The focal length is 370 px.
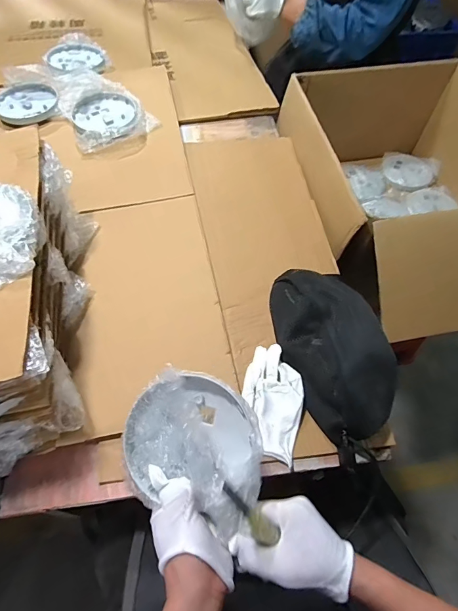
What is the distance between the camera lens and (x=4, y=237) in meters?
0.425

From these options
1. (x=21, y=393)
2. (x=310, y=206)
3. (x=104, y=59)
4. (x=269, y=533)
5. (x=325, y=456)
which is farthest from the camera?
(x=104, y=59)

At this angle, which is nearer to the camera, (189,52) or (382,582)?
(382,582)

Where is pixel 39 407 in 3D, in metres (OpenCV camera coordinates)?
(-0.211, 0.114, 0.405)

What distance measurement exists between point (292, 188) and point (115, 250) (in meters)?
0.379

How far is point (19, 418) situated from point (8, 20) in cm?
114.7

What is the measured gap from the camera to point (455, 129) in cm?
99.0

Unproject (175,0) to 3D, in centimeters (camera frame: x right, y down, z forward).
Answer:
(-16.1, -90.2, 117.2)

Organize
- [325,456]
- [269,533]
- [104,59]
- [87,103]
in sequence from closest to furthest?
[269,533] → [325,456] → [87,103] → [104,59]

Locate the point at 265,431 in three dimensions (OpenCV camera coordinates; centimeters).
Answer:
(4.9, 17.1, 49.6)

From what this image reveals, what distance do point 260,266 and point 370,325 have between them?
0.790ft

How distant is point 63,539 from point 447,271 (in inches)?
44.02

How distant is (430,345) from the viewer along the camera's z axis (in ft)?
4.093

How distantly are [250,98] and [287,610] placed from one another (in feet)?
3.262

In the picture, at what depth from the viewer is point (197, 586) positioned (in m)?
0.316

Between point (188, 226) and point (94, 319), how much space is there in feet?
0.796

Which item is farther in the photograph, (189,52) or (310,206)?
(189,52)

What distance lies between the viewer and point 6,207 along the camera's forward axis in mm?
456

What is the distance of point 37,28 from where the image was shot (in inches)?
40.68

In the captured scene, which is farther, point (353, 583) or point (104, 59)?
point (104, 59)

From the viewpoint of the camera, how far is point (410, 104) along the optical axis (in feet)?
3.330

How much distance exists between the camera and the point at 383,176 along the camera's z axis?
1.018 metres

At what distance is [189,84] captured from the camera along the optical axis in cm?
94.1
